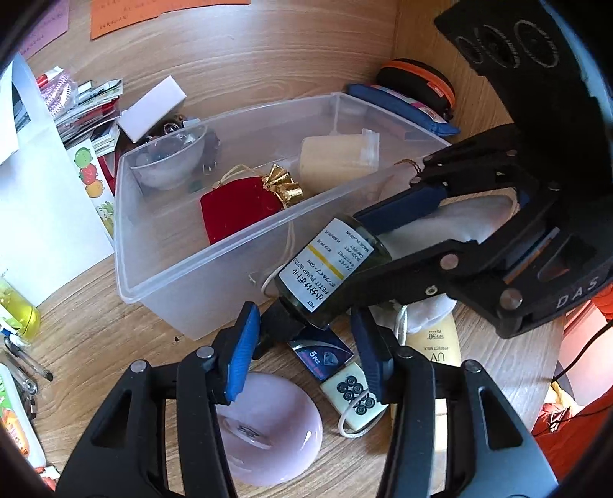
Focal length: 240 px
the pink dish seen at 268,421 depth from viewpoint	8 cm
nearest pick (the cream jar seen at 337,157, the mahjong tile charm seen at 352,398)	the mahjong tile charm
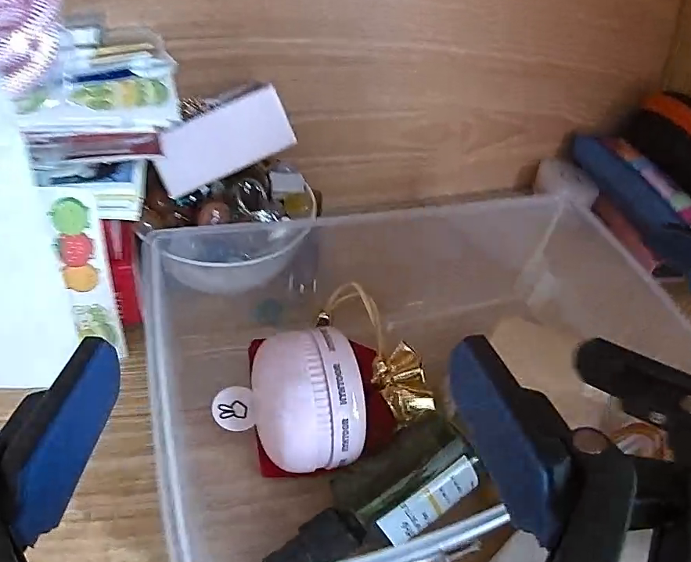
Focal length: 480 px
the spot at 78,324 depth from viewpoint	21 cm
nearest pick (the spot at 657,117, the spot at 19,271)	the spot at 19,271
